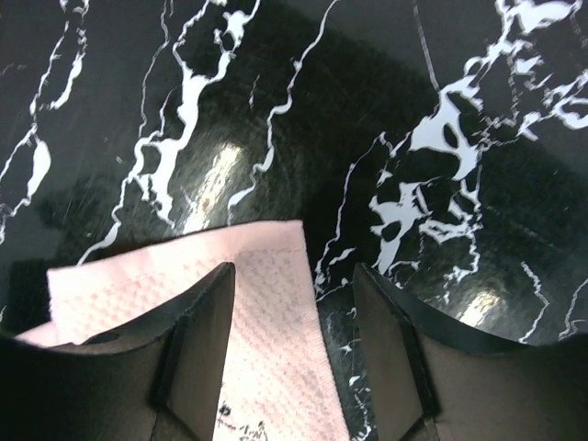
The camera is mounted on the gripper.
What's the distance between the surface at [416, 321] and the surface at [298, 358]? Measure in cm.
9.0 centimetres.
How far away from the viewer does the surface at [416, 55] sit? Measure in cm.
13.3 centimetres.
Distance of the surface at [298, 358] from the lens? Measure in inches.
6.4 inches.
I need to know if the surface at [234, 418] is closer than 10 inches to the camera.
Yes.
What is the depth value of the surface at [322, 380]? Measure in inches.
6.4 inches.
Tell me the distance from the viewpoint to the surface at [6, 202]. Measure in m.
0.167 metres.
